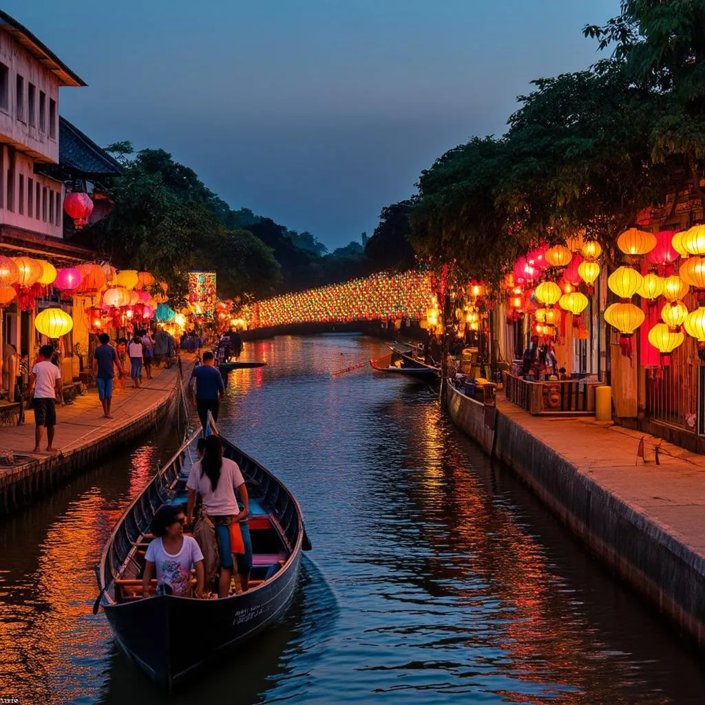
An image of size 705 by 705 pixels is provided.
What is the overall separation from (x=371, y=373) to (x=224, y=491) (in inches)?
1749

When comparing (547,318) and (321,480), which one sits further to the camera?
(547,318)

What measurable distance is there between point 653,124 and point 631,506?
7968mm

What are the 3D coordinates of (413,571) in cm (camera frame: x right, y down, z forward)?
(75, 270, 1479)

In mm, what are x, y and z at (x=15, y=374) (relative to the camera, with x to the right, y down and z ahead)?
(-7603, 489, 27016)

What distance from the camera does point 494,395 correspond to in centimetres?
2639

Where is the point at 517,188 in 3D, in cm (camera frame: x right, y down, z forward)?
(293, -292, 2128)

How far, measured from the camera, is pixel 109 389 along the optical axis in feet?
85.8

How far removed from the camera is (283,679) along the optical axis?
10.8 meters

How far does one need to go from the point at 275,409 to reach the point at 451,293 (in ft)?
32.7

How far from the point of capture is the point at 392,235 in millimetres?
76812

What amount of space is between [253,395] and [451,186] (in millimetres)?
19265

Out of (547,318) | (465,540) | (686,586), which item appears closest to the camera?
(686,586)

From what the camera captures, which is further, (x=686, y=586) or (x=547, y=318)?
(x=547, y=318)

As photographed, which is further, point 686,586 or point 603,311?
point 603,311

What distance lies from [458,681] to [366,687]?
0.82 metres

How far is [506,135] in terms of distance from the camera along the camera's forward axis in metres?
25.4

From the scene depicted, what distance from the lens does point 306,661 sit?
1124 cm

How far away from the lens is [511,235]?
2400 centimetres

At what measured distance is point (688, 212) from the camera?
19.7 m

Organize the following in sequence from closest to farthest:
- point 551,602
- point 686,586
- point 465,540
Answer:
point 686,586 < point 551,602 < point 465,540

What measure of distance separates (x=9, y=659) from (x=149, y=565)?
216 cm

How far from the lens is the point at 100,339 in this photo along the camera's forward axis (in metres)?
26.6
